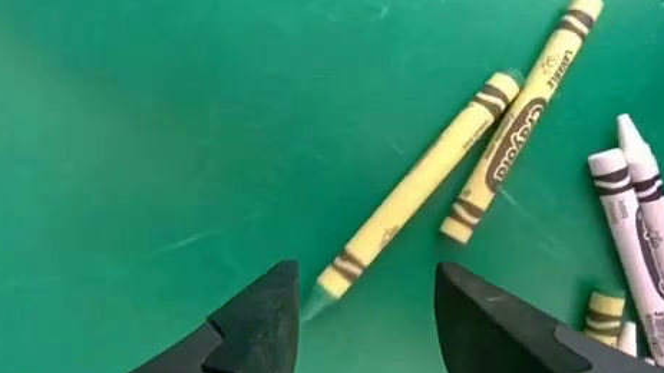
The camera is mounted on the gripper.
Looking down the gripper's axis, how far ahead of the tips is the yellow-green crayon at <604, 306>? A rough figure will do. Roughly 2 centimeters.
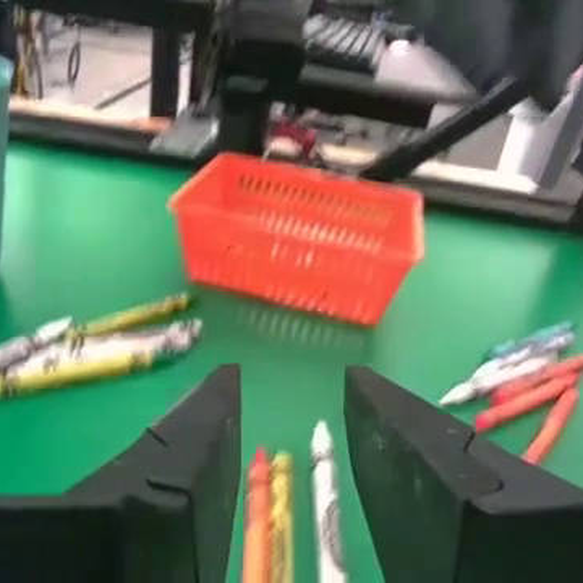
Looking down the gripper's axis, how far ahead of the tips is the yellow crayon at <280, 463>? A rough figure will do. Roughly 9 centimeters.
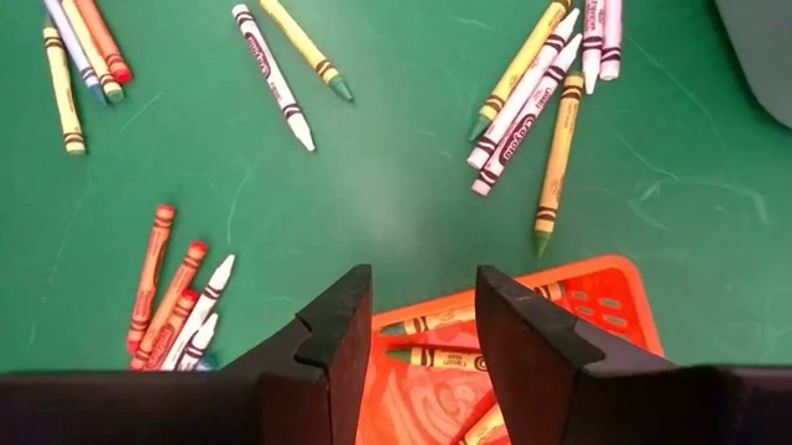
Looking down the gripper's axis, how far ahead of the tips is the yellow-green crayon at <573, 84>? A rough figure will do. Roughly 11 centimeters.
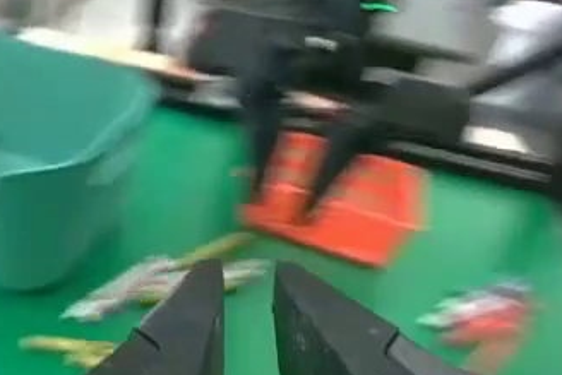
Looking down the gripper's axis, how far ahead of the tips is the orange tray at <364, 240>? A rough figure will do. Roughly 33 centimeters.
